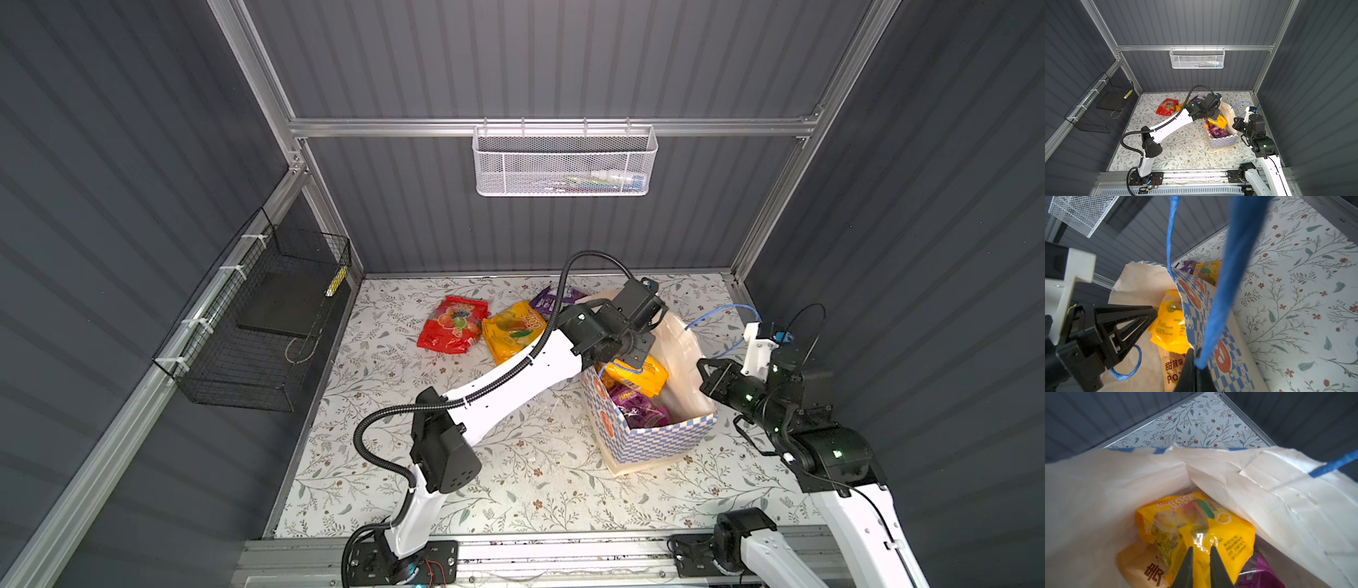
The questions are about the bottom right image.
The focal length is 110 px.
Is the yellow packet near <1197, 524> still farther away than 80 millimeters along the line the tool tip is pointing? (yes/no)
no
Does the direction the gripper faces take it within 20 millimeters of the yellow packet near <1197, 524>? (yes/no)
yes
